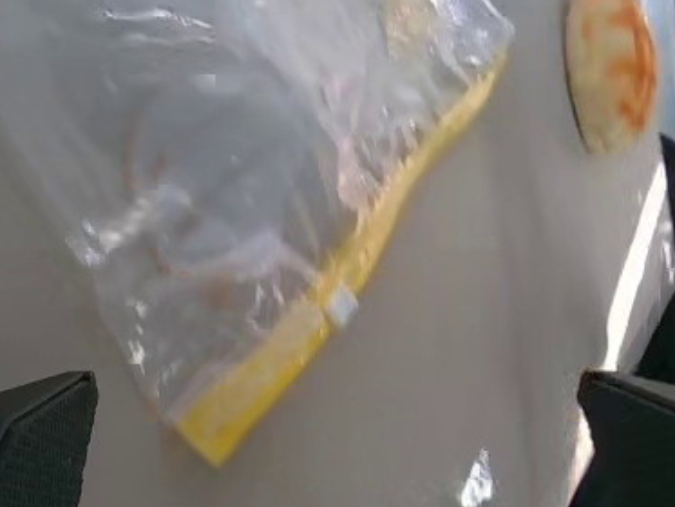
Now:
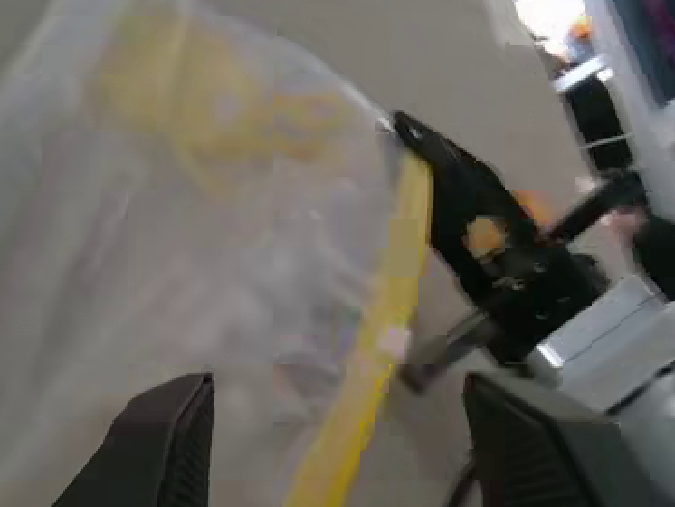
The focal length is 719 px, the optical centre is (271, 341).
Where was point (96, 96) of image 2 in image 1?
out of view
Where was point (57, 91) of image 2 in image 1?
out of view
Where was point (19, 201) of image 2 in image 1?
out of view
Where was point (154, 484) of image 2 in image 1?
on the gripper
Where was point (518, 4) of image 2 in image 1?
out of view
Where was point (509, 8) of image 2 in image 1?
out of view
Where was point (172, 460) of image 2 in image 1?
on the gripper
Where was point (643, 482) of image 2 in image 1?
on the gripper
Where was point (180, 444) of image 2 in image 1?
on the gripper
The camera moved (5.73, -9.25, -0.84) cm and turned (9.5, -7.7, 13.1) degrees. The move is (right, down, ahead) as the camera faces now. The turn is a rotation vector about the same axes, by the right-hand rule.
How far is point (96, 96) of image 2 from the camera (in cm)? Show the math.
Same point in image 1: out of view, so can't triangulate
Estimated depth ≈ 23.3 cm
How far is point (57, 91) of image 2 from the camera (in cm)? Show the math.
Same point in image 1: out of view, so can't triangulate
Estimated depth ≈ 22.3 cm
